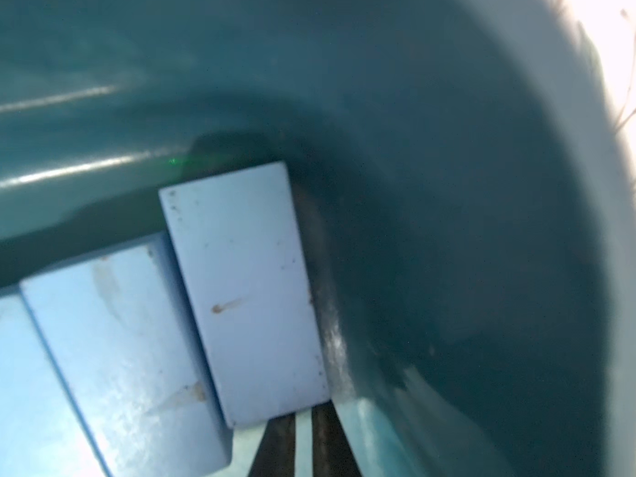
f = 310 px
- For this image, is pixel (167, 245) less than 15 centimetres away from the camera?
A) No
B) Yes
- B
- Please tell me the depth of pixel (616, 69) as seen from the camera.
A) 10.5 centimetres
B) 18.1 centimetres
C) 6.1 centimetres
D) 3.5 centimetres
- A
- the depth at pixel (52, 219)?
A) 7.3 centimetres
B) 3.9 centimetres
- A
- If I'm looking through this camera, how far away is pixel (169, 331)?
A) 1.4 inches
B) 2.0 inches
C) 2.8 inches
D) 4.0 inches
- C
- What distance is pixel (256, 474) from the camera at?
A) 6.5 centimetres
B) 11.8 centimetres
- A
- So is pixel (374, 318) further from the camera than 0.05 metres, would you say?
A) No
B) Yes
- B
